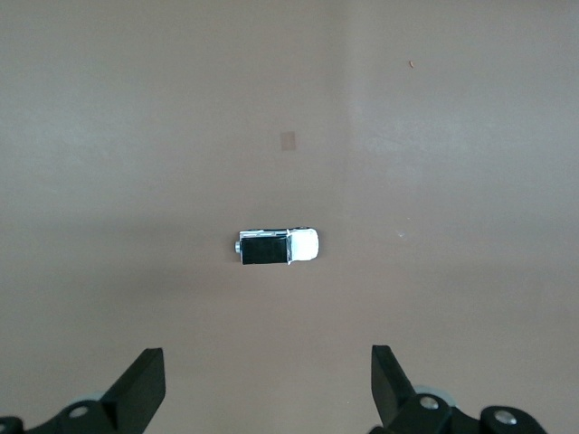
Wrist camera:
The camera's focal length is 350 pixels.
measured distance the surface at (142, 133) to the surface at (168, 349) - 370 mm.
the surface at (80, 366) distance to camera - 610 mm.
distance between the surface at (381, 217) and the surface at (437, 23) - 320 mm.
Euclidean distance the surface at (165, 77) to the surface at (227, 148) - 146 mm.
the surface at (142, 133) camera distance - 559 mm.
